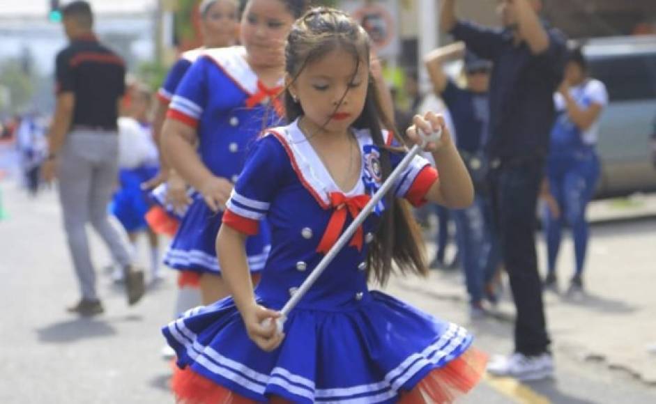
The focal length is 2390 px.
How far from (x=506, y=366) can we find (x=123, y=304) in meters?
6.28

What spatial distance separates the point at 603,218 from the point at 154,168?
26.6 feet

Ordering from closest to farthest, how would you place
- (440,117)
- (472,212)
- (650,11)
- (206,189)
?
1. (440,117)
2. (206,189)
3. (472,212)
4. (650,11)

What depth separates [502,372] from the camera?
454 inches

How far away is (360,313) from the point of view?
6629mm

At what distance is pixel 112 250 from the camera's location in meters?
16.9

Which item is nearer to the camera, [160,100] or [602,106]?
[160,100]

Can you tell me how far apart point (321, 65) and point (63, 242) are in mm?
22718

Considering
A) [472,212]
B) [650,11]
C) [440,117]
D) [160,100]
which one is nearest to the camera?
[440,117]

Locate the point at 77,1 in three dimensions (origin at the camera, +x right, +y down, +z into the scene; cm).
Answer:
(-167, -134, 1596)

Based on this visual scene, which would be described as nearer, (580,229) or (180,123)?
(180,123)

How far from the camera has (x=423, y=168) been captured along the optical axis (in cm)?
673

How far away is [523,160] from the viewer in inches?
451

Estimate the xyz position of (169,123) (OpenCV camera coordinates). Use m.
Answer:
(-0.61, -0.30, 9.25)

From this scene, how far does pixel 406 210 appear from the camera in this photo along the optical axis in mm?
6913

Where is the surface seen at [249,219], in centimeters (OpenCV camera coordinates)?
(-21, 5, 650)

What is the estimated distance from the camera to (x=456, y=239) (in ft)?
55.5

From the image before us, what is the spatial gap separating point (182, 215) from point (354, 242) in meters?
3.74

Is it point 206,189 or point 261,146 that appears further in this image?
point 206,189

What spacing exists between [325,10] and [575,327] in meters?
7.78

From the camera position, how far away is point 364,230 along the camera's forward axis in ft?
21.9

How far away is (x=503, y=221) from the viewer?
37.9 ft

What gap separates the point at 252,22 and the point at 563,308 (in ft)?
24.6
